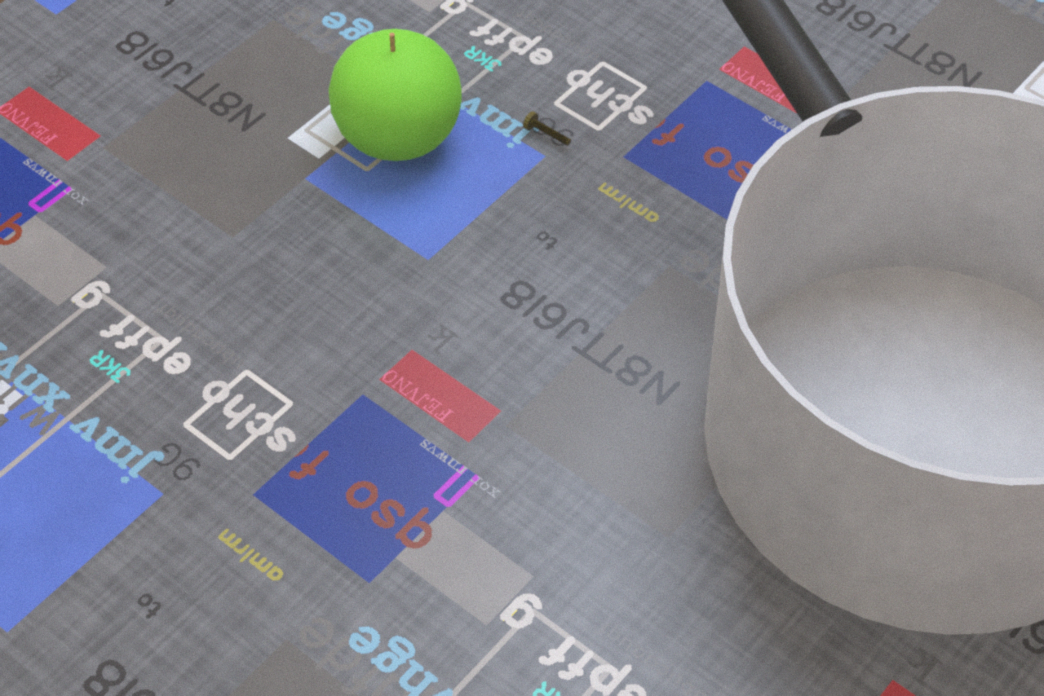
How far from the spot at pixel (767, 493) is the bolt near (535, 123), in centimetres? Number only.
25.8
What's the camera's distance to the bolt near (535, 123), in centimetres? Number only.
93.3
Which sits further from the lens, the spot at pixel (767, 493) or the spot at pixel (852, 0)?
spot at pixel (852, 0)
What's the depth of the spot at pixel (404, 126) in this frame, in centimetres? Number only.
88.6
